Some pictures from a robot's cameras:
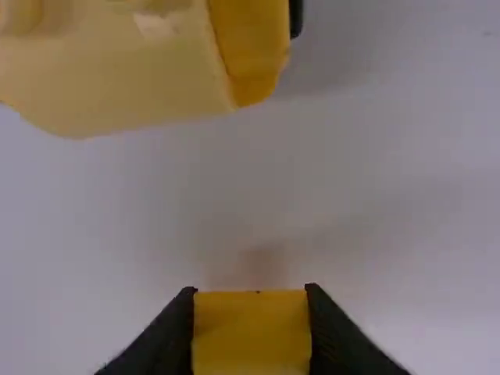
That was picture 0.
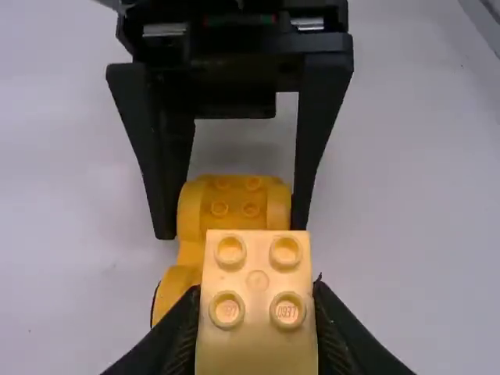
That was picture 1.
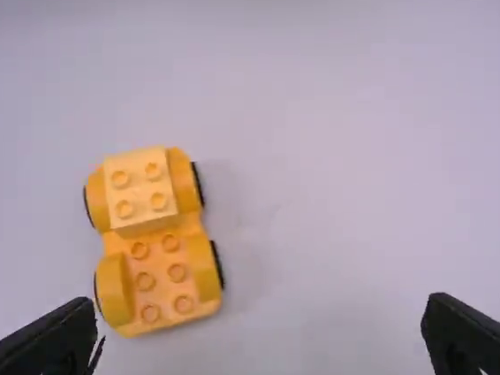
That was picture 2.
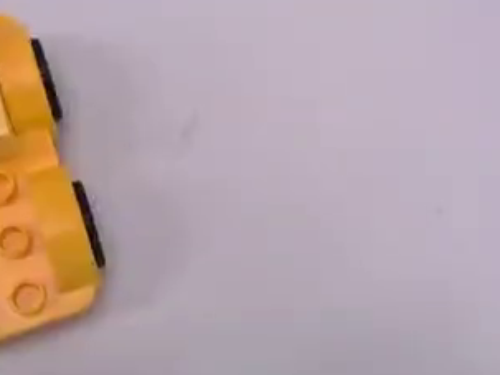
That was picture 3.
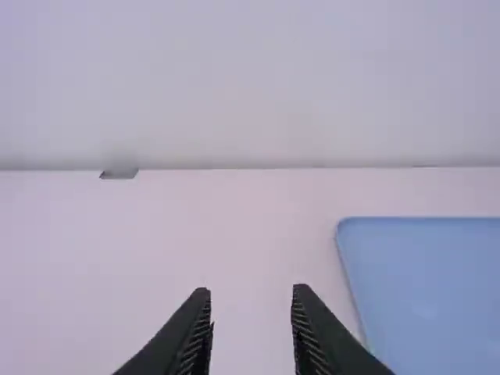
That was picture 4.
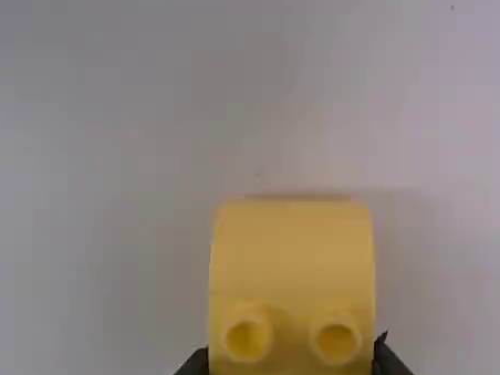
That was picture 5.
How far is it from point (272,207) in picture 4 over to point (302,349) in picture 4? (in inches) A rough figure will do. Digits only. 16
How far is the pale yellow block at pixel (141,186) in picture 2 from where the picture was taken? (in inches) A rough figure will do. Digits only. 7
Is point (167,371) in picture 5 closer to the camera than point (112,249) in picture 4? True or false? true
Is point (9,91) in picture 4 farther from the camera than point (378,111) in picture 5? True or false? true
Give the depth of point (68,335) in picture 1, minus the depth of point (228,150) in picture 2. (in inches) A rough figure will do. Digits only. -3
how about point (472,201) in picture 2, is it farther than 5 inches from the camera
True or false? true
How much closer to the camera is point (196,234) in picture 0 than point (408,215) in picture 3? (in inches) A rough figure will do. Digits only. 5
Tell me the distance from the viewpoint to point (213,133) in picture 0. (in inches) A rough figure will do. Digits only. 3
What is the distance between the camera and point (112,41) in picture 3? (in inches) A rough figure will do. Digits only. 9
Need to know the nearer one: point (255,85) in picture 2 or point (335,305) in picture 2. point (335,305) in picture 2
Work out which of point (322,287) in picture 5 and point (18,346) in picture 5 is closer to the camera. point (322,287) in picture 5
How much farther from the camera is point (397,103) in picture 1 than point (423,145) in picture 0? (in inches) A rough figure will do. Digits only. 6
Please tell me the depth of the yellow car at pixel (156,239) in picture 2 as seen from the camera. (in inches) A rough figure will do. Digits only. 7
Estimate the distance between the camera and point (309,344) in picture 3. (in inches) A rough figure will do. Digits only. 8
